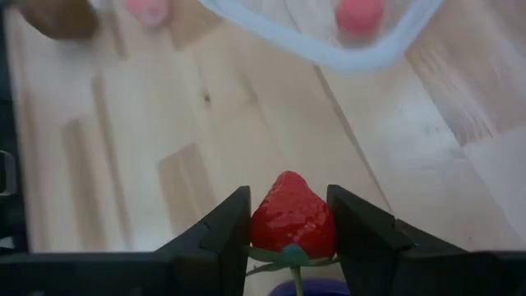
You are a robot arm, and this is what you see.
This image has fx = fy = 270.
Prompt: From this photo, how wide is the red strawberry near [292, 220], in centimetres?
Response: About 2.5 cm across.

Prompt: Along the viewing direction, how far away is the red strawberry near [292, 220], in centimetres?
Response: Estimated at 8.4 cm.

